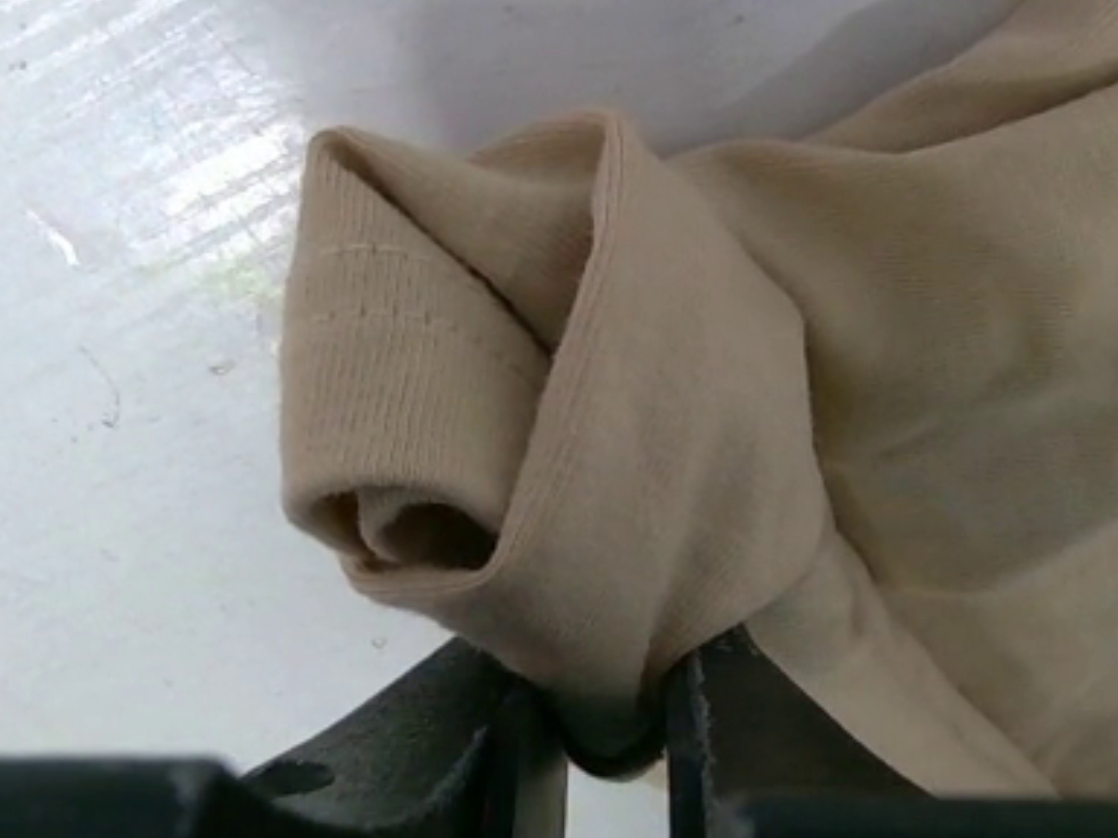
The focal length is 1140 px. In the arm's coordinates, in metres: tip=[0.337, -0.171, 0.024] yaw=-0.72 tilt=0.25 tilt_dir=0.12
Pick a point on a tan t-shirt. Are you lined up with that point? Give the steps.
Tan t-shirt: pixel (621, 461)
Going straight down, the gripper lands at: (628, 570)
Error right in the image ≈ -0.002 m
Error up in the image ≈ 0.037 m
Image right, in the arm's axes = (cos(yaw), sin(yaw)) = (cos(-0.72), sin(-0.72)) = (0.752, -0.659)
Image up, in the arm's axes = (-sin(yaw), cos(yaw)) = (0.659, 0.752)
Move = error right × image right + error up × image up = -0.002 × (0.752, -0.659) + 0.037 × (0.659, 0.752) = (0.023, 0.029) m
New position = tip + move = (0.337, -0.171) + (0.023, 0.029) = (0.360, -0.142) m
Distance to move = √(0.023² + 0.029²) = 0.037 m
Lined up (within 0.02 m)? 0.037 ≥ 0.02, so no
